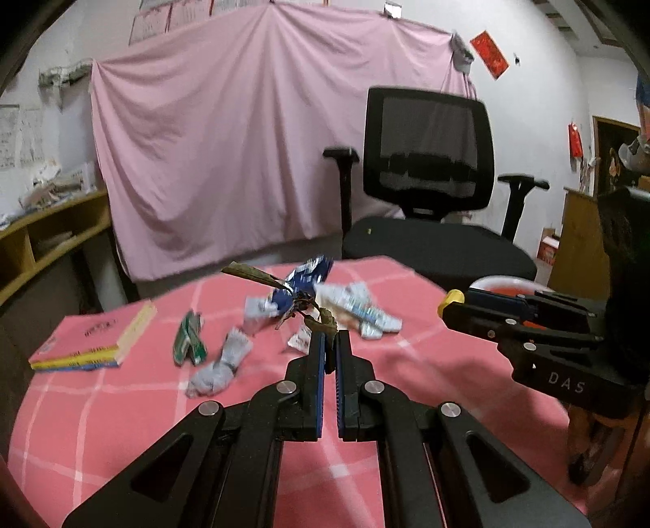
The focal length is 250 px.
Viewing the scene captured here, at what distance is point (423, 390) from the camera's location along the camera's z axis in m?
0.169

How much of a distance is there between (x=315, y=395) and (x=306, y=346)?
13.7 cm

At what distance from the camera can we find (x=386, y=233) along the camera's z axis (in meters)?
0.611

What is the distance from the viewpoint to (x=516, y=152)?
124.3cm

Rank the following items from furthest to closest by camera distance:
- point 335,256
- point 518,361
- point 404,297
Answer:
point 335,256 → point 404,297 → point 518,361

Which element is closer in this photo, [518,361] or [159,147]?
[518,361]

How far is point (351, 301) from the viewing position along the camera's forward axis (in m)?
0.251

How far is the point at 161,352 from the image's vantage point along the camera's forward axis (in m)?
0.209

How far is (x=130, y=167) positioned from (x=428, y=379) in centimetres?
114.2

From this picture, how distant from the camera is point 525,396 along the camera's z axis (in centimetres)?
14.1

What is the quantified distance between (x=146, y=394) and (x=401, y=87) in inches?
41.16

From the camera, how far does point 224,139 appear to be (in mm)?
818

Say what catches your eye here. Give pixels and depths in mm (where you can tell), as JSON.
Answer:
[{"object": "pink checked tablecloth", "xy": [122, 426]}, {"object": "brittle dried twig", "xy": [313, 312]}, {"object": "wrappers", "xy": [349, 308], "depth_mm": 244}]

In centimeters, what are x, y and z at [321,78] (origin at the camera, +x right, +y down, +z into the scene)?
(-2.2, -81.9, 80.8)

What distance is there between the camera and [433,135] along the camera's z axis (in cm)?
70.8

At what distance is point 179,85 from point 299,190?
703 millimetres

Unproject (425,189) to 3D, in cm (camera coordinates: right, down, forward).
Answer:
(34.8, -29.8, 79.2)

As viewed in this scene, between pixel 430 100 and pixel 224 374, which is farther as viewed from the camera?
pixel 430 100
